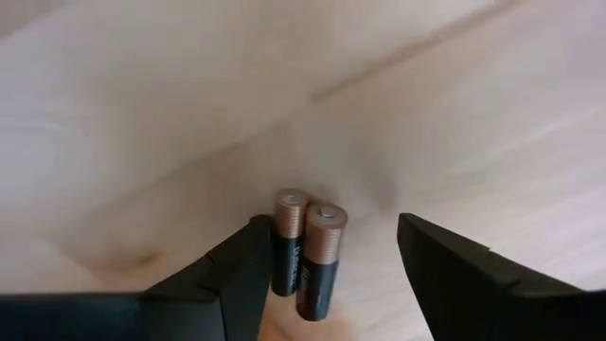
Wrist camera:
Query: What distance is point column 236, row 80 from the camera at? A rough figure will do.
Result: 80 millimetres
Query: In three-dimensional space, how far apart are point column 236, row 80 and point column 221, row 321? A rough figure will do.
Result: 58 millimetres
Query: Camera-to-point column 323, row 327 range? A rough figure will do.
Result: 142 millimetres
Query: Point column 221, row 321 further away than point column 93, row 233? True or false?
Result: false
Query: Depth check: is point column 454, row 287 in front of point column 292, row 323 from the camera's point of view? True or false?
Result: true
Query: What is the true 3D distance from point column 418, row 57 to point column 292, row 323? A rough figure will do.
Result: 119 millimetres
